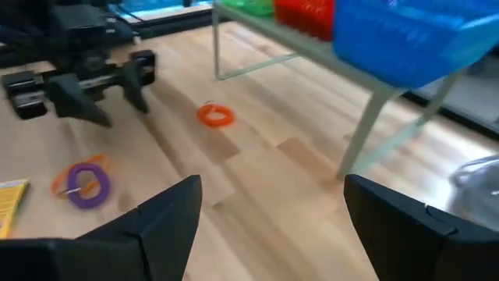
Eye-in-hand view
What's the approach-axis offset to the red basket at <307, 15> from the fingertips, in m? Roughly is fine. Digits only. 0.22
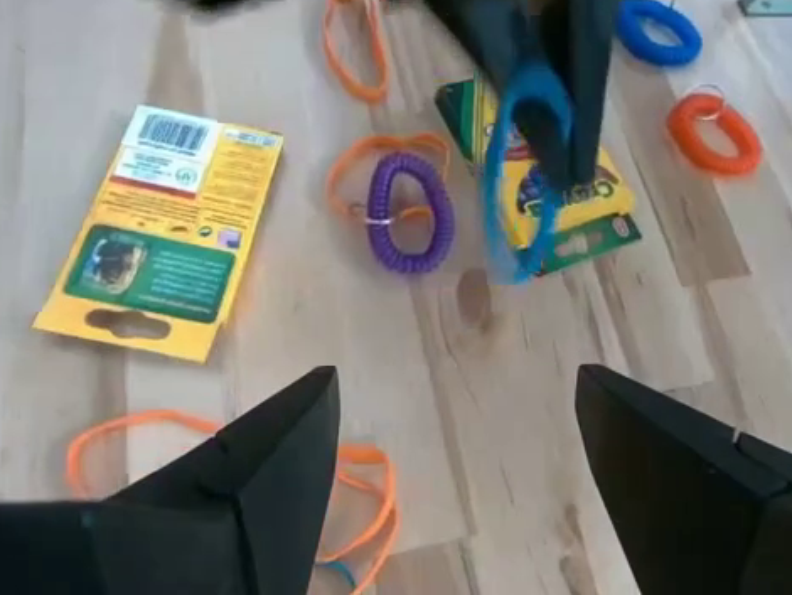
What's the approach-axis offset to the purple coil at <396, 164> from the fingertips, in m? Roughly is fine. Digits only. 0.17
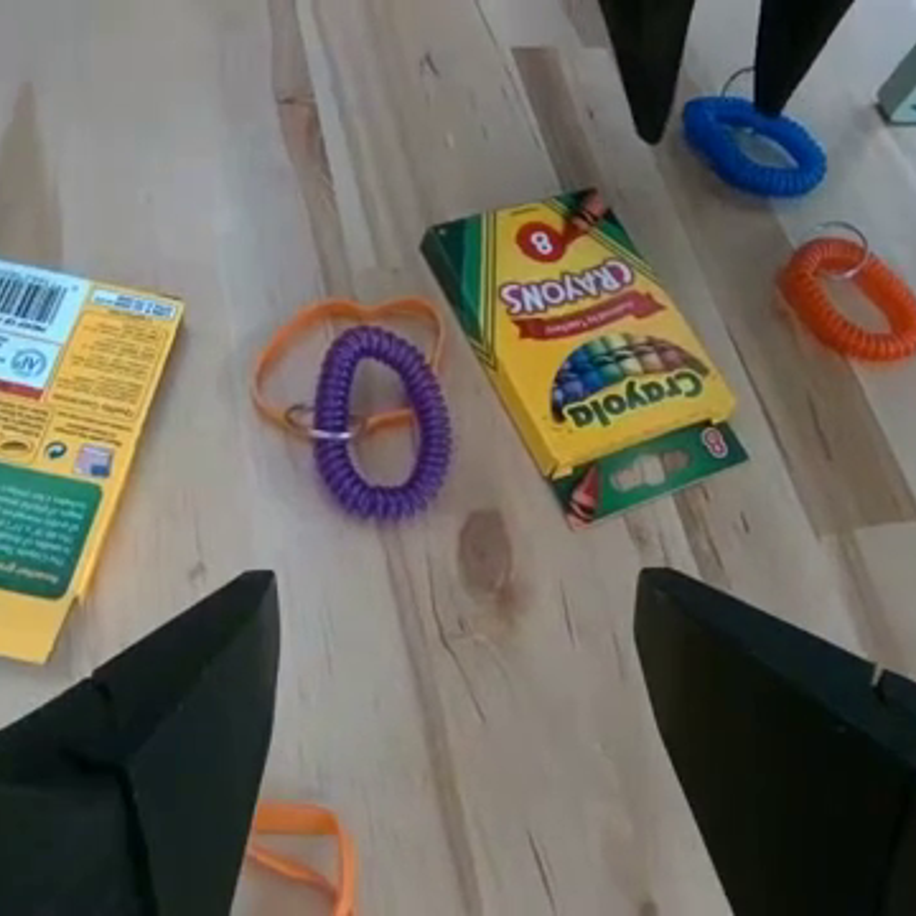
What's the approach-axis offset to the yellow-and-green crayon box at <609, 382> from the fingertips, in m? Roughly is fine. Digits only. 0.16
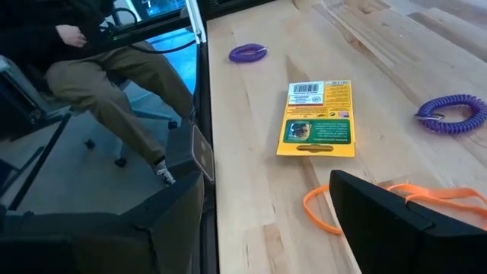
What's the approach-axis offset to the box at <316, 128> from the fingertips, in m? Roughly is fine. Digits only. 0.14
